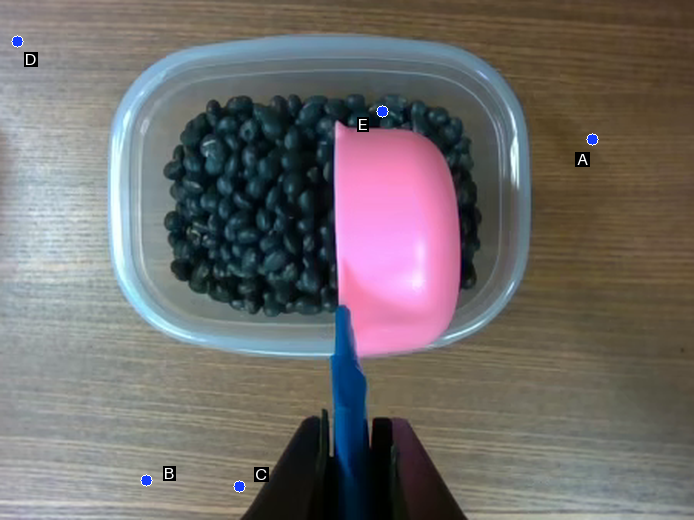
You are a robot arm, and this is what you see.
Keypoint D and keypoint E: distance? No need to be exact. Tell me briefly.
Around 204 millimeters.
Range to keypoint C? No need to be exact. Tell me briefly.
Depth: 265 millimeters.
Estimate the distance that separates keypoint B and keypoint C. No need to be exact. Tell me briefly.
My estimate is 50 millimeters.
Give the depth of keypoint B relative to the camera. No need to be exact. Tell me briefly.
Maybe 267 millimeters.
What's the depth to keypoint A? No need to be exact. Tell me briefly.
About 256 millimeters.
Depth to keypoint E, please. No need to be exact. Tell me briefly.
It's roughly 216 millimeters from the lens.
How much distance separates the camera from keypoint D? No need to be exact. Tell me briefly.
266 millimeters or so.
